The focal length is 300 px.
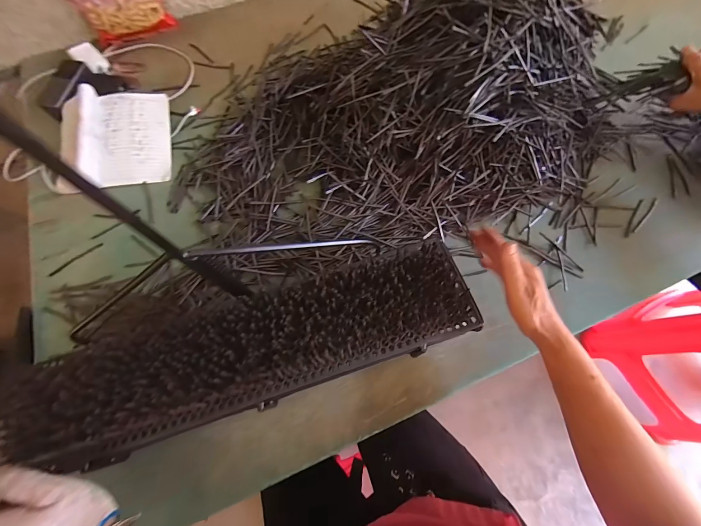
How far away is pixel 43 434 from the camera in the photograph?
334 millimetres

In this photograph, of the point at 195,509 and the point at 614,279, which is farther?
the point at 614,279

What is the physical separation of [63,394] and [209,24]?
897 mm

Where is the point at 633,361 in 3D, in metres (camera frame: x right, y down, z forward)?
(0.864, 0.301, 0.909)

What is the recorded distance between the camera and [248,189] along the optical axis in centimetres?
56.9

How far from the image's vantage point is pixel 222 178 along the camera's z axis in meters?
0.58

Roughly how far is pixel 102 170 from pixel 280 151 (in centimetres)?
34.0

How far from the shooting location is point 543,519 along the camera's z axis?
3.062 ft

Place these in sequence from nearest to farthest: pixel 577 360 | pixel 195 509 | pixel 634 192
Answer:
pixel 577 360 < pixel 195 509 < pixel 634 192

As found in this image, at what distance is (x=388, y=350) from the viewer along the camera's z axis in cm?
38.9

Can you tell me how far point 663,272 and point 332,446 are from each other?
0.65 meters

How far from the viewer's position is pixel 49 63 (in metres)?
0.73

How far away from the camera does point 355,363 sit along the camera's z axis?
386 mm

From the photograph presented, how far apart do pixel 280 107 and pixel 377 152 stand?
0.783 ft

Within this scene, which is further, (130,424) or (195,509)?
(195,509)

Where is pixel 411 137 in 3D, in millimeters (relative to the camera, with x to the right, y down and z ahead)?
(107, -222, 526)

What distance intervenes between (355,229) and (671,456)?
1328 millimetres

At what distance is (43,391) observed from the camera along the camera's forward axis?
1.161 feet

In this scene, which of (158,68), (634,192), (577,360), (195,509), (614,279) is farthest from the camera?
(158,68)

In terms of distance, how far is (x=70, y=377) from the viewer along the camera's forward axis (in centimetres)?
34.9

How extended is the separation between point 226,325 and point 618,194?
2.395 ft

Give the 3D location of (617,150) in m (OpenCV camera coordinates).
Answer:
(0.536, -0.226, 0.599)

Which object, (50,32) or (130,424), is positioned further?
(50,32)
